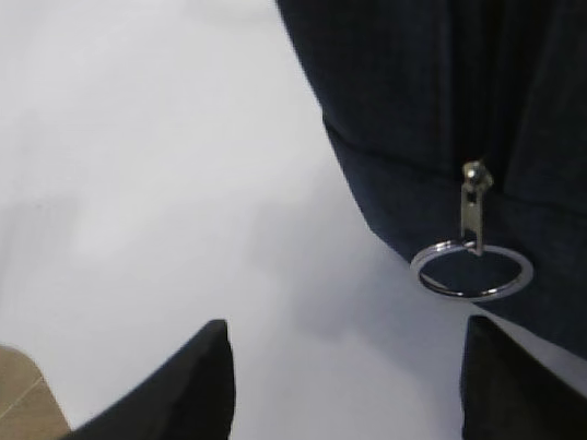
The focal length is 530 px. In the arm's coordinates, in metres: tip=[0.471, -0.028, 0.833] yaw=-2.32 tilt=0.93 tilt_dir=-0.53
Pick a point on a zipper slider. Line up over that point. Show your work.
Zipper slider: at (479, 180)
Going straight down, the gripper lands at: (408, 413)
Gap right in the picture ≈ 0.034 m
Gap up in the picture ≈ 0.025 m
Picture right, in the arm's axes = (cos(yaw), sin(yaw)) = (cos(-2.32), sin(-2.32)) = (-0.681, -0.732)
Picture up, in the arm's axes = (-sin(yaw), cos(yaw)) = (0.732, -0.681)
Move = gap right * picture right + gap up * picture up = 0.034 * (-0.681, -0.732) + 0.025 * (0.732, -0.681) = (-0.005, -0.042) m
Goal = tip + move = (0.471, -0.028) + (-0.005, -0.042) = (0.466, -0.070) m
Distance to move = sqrt((-0.005)^2 + (-0.042)^2) = 0.042 m
Already lined up (within 0.02 m)? 0.042 >= 0.02, so no
